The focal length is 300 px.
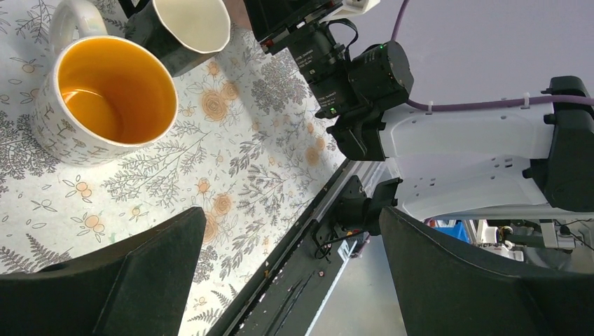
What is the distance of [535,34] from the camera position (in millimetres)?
551

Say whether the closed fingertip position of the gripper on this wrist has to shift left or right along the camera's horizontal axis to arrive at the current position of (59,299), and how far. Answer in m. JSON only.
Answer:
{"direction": "left", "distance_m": 0.043}

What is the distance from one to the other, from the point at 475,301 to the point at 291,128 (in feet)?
1.61

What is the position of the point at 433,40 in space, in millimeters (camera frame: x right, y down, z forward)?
(288, -280, 639)

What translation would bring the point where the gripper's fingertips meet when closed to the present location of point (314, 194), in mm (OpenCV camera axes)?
(32, 26, 423)

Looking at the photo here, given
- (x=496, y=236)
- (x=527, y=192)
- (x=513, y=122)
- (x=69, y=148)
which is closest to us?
(x=69, y=148)

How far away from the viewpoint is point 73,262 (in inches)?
3.03

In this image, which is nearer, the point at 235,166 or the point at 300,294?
the point at 235,166

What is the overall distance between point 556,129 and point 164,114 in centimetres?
37.5

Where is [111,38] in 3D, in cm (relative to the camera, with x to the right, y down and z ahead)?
(-14.3, -10.1, 22.7)

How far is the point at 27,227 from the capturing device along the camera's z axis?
0.27 metres

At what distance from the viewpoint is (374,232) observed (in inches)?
21.45

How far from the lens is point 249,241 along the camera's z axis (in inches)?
17.59

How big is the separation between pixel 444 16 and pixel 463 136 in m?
0.39

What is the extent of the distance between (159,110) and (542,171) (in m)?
0.41

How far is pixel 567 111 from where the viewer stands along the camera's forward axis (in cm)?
30.0

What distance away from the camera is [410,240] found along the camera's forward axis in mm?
111

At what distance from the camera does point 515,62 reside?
0.59 meters

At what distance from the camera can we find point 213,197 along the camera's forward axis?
412 millimetres

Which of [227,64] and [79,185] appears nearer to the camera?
[79,185]

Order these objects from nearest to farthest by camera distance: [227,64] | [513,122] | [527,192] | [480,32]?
[513,122] < [527,192] < [227,64] < [480,32]

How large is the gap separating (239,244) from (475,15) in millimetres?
611

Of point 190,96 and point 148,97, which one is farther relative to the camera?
point 190,96

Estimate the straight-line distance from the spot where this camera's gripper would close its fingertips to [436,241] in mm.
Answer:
71

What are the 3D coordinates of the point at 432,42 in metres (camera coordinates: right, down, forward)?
(0.288, -0.277, 0.643)

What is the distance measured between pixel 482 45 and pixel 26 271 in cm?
77.8

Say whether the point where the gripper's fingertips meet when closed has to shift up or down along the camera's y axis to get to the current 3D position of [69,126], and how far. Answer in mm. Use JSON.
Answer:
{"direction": "up", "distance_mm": 51}
